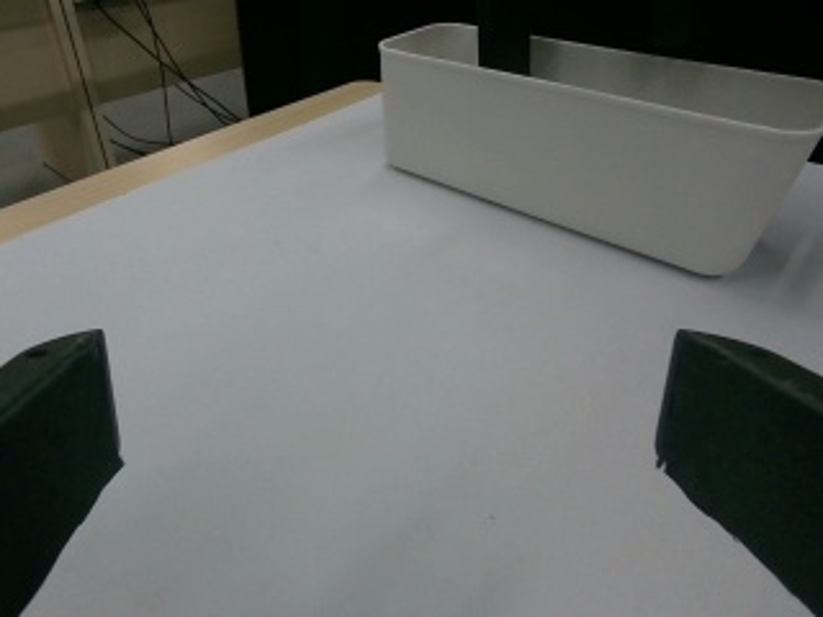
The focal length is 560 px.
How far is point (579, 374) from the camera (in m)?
0.280
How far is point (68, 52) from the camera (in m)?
1.480
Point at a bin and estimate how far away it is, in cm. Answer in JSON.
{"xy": [621, 165], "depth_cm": 33.0}
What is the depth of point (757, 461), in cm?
7.5
